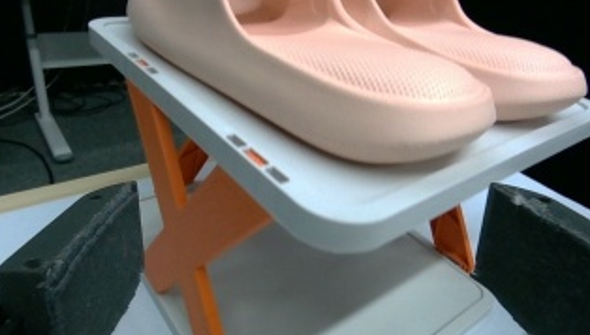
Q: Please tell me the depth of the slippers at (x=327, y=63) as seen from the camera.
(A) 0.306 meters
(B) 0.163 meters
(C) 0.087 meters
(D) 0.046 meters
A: B
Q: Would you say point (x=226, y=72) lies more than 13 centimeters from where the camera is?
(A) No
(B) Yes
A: B
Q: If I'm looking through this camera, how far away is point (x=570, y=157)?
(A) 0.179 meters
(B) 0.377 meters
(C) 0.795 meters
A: C
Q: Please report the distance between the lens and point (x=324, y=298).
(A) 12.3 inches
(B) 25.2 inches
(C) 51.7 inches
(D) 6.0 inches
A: A
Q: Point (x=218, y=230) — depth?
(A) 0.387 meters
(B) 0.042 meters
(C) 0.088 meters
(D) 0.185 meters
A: D
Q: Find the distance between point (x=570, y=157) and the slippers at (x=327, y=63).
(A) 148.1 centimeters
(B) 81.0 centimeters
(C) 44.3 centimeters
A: B
